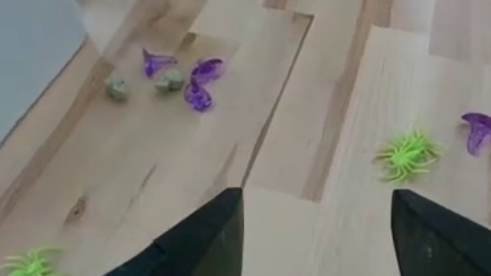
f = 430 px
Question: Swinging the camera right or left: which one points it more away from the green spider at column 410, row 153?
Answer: left

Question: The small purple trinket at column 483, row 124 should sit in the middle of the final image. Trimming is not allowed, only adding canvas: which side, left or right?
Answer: right

